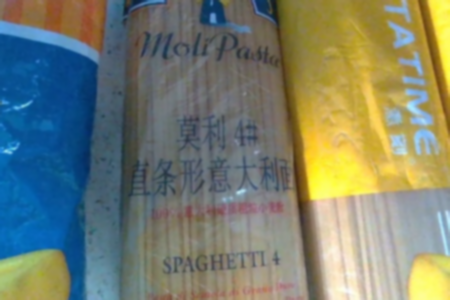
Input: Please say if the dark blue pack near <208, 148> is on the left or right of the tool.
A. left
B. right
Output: A
